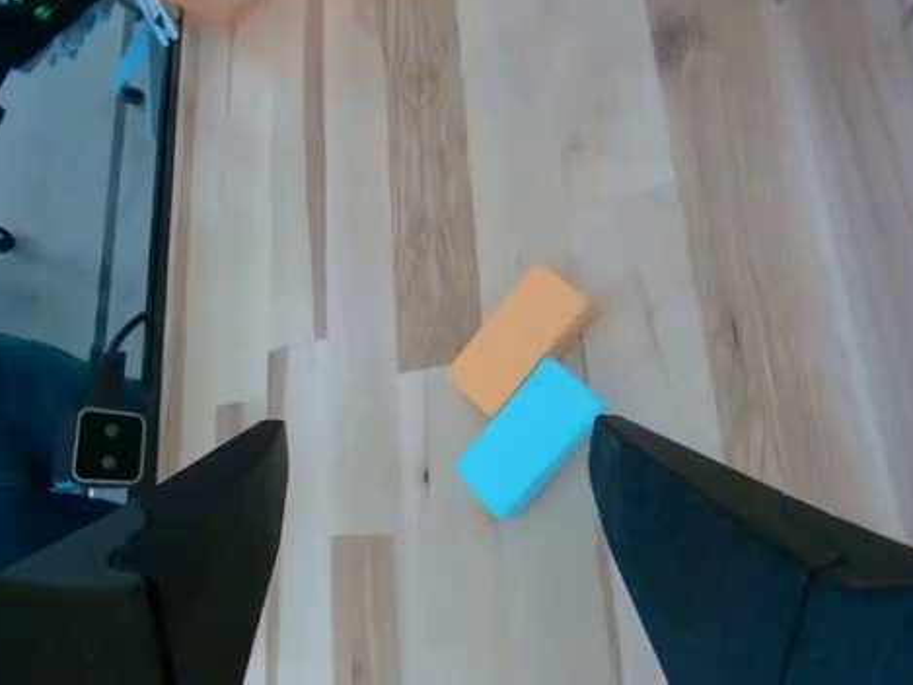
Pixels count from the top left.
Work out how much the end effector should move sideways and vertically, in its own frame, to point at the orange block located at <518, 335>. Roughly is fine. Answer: In the gripper frame, pointing the fingers straight at the orange block located at <518, 335> calls for a shift of 45 mm right and 32 mm down.
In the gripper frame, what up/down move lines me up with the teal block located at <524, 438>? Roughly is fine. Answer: The gripper's vertical error to the teal block located at <524, 438>, expressed in its own frame, is 66 mm down.
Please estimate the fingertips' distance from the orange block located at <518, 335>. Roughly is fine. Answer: The orange block located at <518, 335> is 154 mm away.
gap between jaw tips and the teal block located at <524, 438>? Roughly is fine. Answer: About 144 mm from the teal block located at <524, 438>.
